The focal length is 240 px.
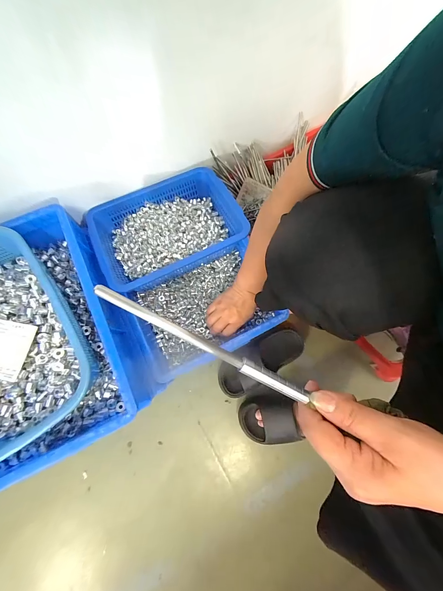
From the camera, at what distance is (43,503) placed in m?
0.622

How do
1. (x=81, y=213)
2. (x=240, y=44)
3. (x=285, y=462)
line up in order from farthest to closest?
(x=285, y=462) > (x=81, y=213) > (x=240, y=44)

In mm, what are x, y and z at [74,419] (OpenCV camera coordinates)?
(-260, 221, 420)

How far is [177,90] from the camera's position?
0.422 meters

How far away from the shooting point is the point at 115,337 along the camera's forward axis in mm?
459

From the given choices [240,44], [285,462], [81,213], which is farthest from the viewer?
[285,462]

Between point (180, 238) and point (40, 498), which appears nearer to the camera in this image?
point (180, 238)

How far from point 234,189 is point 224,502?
2.688 ft

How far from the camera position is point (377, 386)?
74.3 centimetres

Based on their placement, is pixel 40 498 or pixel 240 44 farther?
pixel 40 498

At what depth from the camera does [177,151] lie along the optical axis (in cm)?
55.7

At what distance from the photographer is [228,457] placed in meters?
0.622

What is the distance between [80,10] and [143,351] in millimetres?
470

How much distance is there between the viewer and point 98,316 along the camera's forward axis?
0.380 metres

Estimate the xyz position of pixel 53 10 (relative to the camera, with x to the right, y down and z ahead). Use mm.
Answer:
(-176, -297, 247)

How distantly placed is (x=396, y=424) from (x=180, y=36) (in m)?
0.503

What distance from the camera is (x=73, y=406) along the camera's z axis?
0.340 meters

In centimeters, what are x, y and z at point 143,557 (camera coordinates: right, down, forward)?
(-19.4, 64.8, 58.6)

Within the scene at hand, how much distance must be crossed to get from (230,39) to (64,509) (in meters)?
1.068

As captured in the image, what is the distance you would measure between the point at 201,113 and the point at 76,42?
10.30 inches

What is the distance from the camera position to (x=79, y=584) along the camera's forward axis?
0.567 meters

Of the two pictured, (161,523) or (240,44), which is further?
(161,523)

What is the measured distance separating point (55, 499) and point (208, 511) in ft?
1.327
